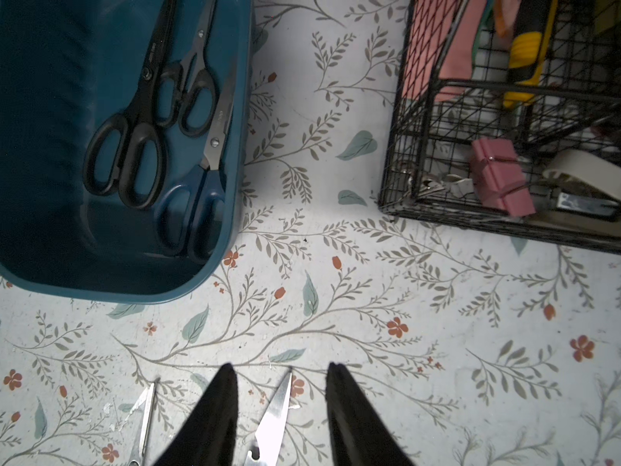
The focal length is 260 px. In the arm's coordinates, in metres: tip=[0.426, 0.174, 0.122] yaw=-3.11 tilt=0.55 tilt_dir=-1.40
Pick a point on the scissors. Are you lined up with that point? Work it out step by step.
Scissors: pixel (199, 183)
Going straight down, the gripper lands at: (300, 309)
Error right in the picture: about -0.079 m
Error up in the picture: about 0.094 m
Picture right, in the arm's axes = (cos(yaw), sin(yaw)) = (cos(-3.11), sin(-3.11)) = (-1.000, -0.032)
Picture up, in the arm's axes = (-sin(yaw), cos(yaw)) = (0.032, -1.000)
Move = error right * picture right + error up * picture up = -0.079 * (-1.000, -0.032) + 0.094 * (0.032, -1.000) = (0.082, -0.091) m
New position = tip + move = (0.426, 0.174) + (0.082, -0.091) = (0.508, 0.083) m
Distance to move = sqrt(0.082^2 + (-0.091)^2) = 0.122 m
Lined up (within 0.02 m)? 0.122 >= 0.02, so no
